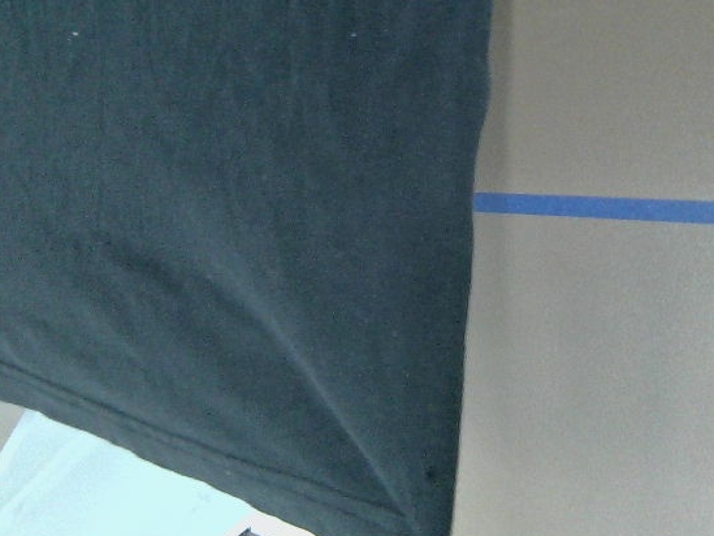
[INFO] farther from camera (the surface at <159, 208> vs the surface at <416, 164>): The surface at <159, 208>.
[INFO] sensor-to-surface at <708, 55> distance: 20.1 centimetres.
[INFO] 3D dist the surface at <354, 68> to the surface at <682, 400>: 21.8 centimetres.
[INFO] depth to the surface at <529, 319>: 29.7 centimetres.
